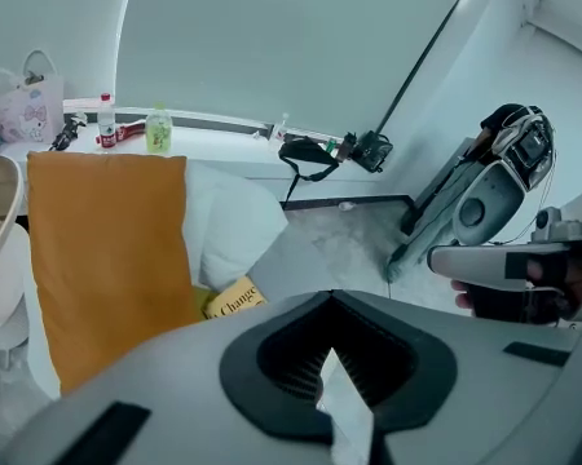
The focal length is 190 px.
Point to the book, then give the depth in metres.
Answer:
[232,299], 0.561 metres

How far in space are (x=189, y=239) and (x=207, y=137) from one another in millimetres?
576

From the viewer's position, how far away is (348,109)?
1.095 metres

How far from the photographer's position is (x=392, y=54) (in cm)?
82.9

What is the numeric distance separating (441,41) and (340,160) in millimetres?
1241

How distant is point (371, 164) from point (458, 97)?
1.065m

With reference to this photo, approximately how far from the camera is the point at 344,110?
1094 millimetres

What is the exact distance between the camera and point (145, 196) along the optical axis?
0.380 metres

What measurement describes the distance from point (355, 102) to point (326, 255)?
1031mm

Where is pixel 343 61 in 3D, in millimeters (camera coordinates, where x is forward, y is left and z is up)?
(806, -257, 946)

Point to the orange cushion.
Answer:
(110, 260)

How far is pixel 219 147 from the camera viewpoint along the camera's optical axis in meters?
0.852

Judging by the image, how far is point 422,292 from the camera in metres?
1.240

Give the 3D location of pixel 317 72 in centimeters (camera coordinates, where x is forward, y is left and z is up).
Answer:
(82.8, -11.2, 84.8)

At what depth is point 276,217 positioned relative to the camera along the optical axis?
23.46 inches

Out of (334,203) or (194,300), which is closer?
(194,300)

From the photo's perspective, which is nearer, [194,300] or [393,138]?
[194,300]

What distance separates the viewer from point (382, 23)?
64.3cm

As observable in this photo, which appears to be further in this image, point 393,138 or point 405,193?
point 405,193
